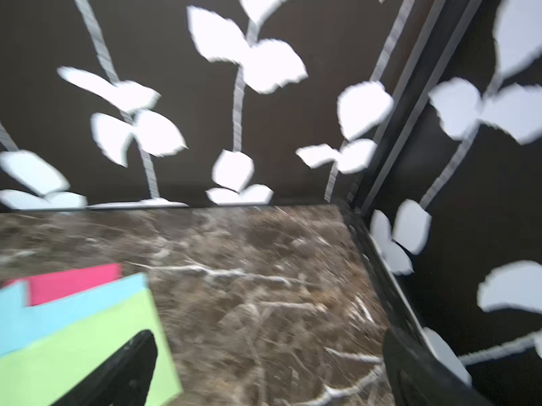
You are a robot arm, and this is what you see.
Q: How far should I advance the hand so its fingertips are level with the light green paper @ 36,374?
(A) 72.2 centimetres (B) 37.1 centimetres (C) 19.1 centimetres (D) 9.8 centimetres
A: D
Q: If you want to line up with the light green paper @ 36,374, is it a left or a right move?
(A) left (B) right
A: A
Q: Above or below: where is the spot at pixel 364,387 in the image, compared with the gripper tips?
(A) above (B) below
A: B
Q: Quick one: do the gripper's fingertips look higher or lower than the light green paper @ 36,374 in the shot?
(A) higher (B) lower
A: A
